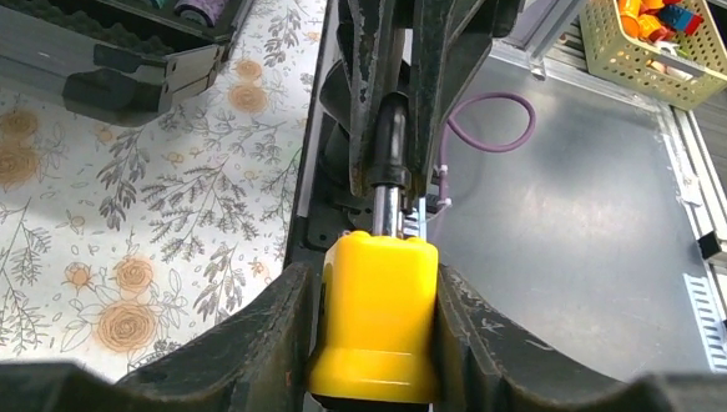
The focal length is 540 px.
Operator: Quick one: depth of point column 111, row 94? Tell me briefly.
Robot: The distance between the lens and point column 111, row 94 is 0.321 m.
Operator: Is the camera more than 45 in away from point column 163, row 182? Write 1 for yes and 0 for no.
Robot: 0
